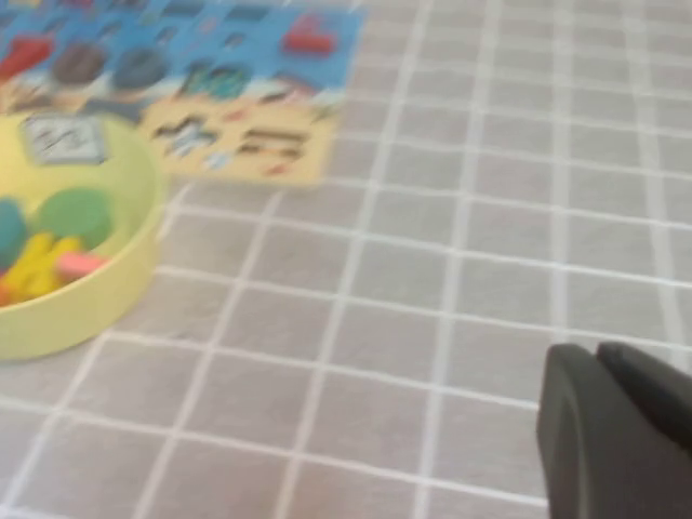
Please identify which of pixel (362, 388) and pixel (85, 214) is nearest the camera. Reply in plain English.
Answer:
Between pixel (362, 388) and pixel (85, 214), the one closer to the camera is pixel (362, 388).
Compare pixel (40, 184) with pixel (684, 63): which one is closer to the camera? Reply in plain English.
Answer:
The nearer to the camera, of pixel (40, 184) and pixel (684, 63), is pixel (40, 184).
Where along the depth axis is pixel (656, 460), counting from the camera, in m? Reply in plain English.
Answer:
By my estimate, pixel (656, 460) is 0.076 m from the camera.
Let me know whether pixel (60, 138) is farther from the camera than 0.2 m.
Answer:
yes
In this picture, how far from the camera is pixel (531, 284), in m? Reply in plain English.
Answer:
Along the camera's viewing axis, pixel (531, 284) is 0.298 m out.
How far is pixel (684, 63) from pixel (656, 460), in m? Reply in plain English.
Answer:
In the real scene, pixel (684, 63) and pixel (656, 460) are separated by 0.409 m, point to point.
